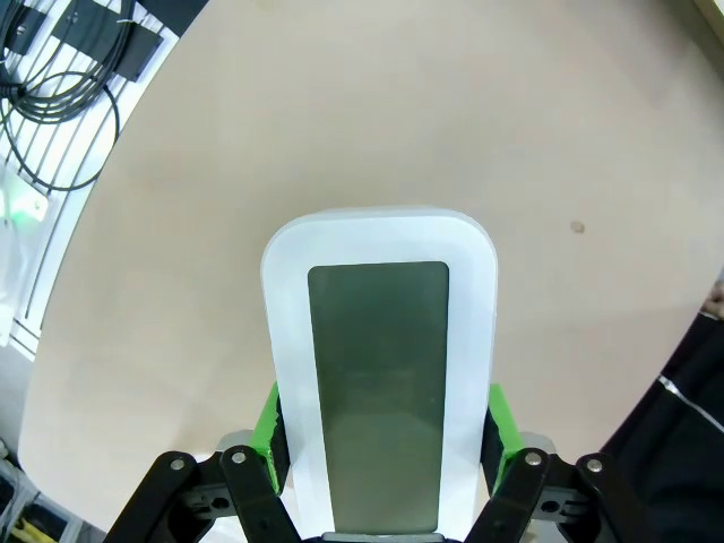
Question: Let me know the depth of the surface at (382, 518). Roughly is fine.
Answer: About 13 centimeters.

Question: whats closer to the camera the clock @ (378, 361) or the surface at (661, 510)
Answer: The clock @ (378, 361), I think.

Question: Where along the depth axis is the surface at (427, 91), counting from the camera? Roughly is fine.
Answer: It's roughly 28 centimeters from the lens.

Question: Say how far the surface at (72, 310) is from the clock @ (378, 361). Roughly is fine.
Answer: I'd say 32 centimeters.

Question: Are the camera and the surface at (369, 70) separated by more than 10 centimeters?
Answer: yep

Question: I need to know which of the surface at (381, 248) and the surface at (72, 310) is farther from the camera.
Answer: The surface at (72, 310) is more distant.

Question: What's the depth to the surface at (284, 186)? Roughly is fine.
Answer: The camera is 29 centimeters from the surface at (284, 186).

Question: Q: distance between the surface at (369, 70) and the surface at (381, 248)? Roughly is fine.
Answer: roughly 23 centimeters

